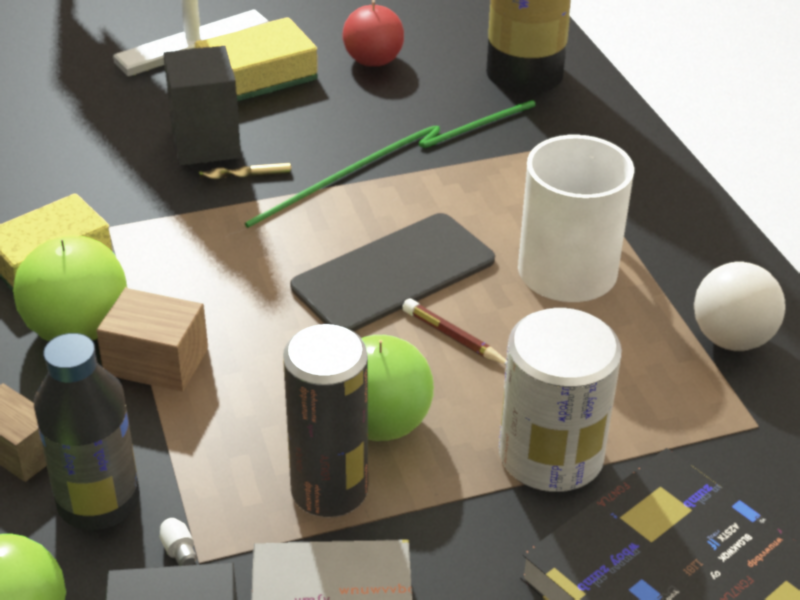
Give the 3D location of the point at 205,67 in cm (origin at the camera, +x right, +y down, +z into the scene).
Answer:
(-17.0, -20.3, 120.7)

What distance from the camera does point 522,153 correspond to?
125.5 cm

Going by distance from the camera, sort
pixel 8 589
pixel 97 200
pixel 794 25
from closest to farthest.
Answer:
pixel 8 589
pixel 97 200
pixel 794 25

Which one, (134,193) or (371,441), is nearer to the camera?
(371,441)

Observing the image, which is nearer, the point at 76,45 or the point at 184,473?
the point at 184,473

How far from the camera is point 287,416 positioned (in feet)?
2.916

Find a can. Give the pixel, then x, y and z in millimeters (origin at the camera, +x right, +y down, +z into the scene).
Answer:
(327, 419), at (-45, 75, 865)

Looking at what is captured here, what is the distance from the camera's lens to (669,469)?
0.939 m

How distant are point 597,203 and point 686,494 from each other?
0.237 m

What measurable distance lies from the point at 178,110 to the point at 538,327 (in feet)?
1.442

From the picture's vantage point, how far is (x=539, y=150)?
3.554ft

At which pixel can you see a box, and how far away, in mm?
(202, 104), 1200 mm

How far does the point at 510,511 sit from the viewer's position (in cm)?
94.1

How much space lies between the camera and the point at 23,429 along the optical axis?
941mm

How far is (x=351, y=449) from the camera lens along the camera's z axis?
2.925 ft

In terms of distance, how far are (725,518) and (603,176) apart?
12.49 inches

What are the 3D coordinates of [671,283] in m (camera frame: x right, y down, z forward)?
(0.220, -0.013, 1.123)

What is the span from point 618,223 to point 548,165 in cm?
7.8

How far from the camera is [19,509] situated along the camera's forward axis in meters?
0.936
